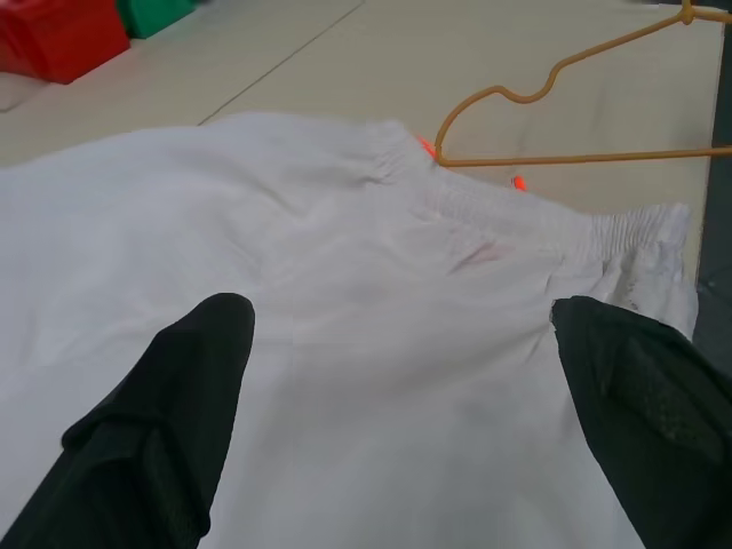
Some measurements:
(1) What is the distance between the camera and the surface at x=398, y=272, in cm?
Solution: 24.5 cm
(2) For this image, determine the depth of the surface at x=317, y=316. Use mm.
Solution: 225 mm
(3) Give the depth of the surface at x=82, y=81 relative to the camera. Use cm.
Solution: 46.3 cm
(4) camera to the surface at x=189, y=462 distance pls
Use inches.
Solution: 2.6 in
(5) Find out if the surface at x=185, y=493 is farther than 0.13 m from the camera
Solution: no
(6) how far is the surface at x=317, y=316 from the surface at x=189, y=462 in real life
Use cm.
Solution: 16.0 cm
